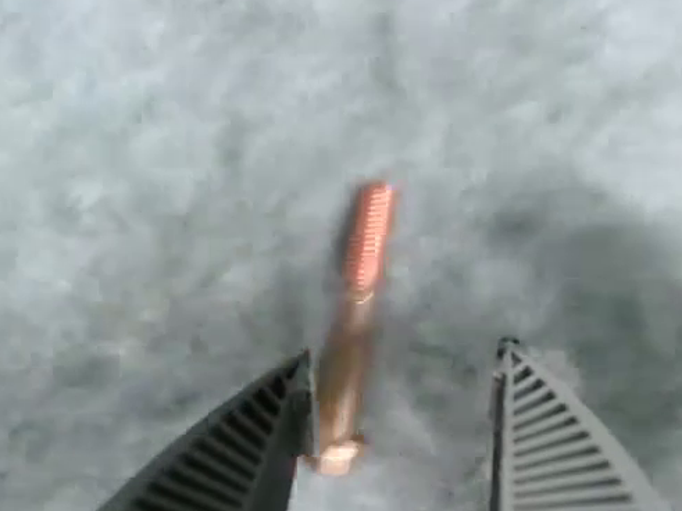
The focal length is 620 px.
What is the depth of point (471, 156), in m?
0.170
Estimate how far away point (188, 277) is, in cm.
17.3
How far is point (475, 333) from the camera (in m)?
0.174
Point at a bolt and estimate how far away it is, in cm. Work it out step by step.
Location: (353, 320)
Endpoints: (331, 475), (368, 183)
Apparent size = sqrt((368 - 331)**2 + (475 - 183)**2) = 294 px
Actual size ~ 8.1 cm
Distance from the camera = focal length * actual size / apparent size = 620 * 8.1 / 294 = 17.1 cm
